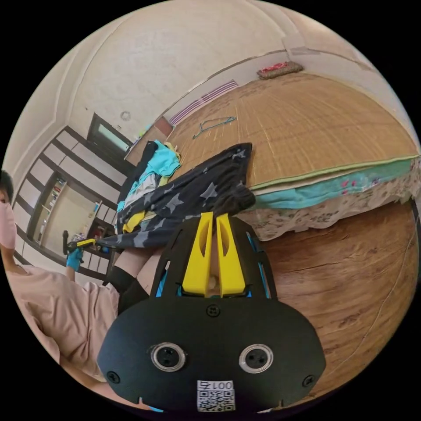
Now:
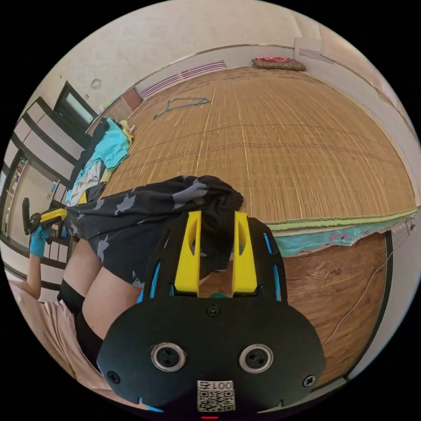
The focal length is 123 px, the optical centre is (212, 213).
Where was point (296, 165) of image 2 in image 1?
[304, 144]
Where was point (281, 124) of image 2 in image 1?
[290, 123]
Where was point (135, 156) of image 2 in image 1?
[187, 165]
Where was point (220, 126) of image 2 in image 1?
[249, 133]
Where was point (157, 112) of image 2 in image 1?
[193, 133]
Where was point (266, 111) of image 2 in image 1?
[278, 116]
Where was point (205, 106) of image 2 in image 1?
[234, 122]
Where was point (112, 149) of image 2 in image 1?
[164, 163]
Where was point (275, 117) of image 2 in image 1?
[285, 119]
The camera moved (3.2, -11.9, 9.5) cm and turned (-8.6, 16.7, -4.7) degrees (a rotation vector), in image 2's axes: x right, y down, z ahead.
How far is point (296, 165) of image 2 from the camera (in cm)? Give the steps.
In image 1: (304, 144)
Lens distortion: too large to triangulate
Estimated depth ≈ 18.6 cm
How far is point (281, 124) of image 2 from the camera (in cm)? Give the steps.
In image 1: (290, 123)
Lens distortion: too large to triangulate
Estimated depth ≈ 23.6 cm
